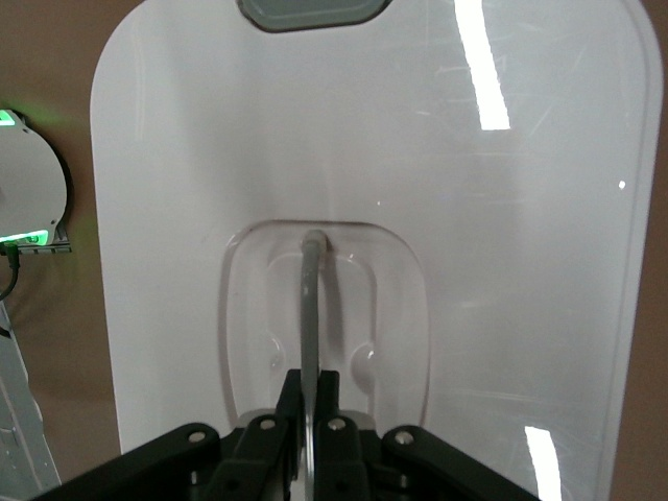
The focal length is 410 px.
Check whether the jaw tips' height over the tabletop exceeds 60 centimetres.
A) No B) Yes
A)
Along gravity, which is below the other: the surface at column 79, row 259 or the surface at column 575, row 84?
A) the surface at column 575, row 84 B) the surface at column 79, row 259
B)
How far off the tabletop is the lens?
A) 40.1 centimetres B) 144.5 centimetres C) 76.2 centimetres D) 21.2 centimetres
A)
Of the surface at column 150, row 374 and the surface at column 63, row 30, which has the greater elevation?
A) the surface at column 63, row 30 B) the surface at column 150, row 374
B)
